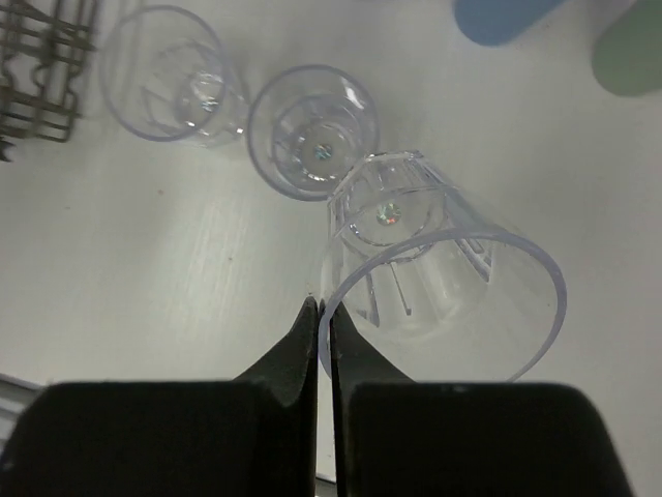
Is the spot at (599, 103) set back farther from the camera than the spot at (201, 447)? True or false?
true
What's the camera depth reading for the spot at (551, 106)? Round it.
approx. 32 cm
How far does the spot at (408, 152) sit from the spot at (201, 447)? Round it.
approx. 32 cm
distance camera the spot at (641, 418)
Round it.
approx. 34 cm
